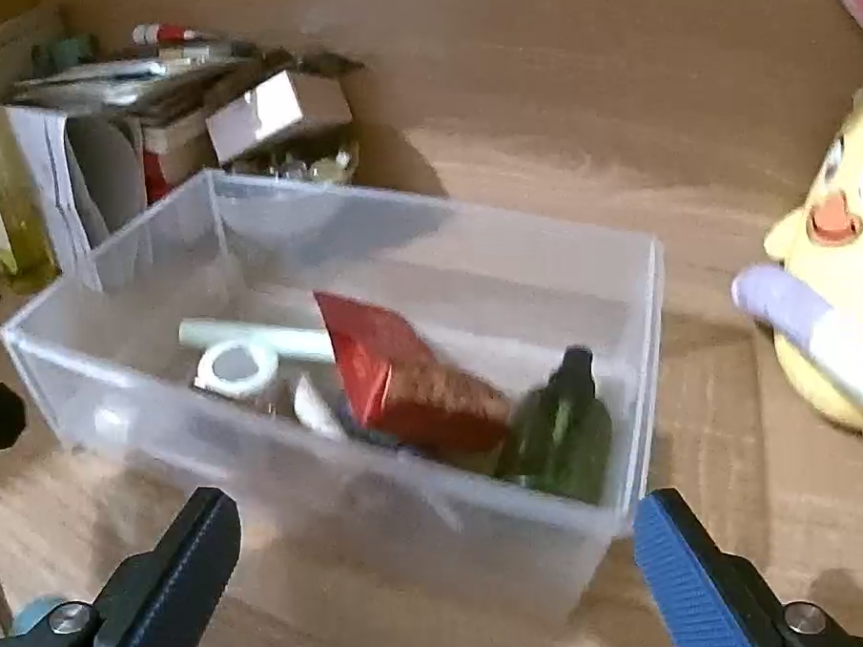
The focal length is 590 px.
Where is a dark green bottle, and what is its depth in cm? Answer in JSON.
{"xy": [557, 446], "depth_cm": 23.0}
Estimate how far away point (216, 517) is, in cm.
10.0
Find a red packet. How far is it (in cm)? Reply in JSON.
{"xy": [403, 394], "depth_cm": 20.5}
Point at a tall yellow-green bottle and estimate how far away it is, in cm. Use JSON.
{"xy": [22, 247], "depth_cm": 35.7}
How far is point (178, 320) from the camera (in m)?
0.32
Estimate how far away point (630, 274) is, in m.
0.27
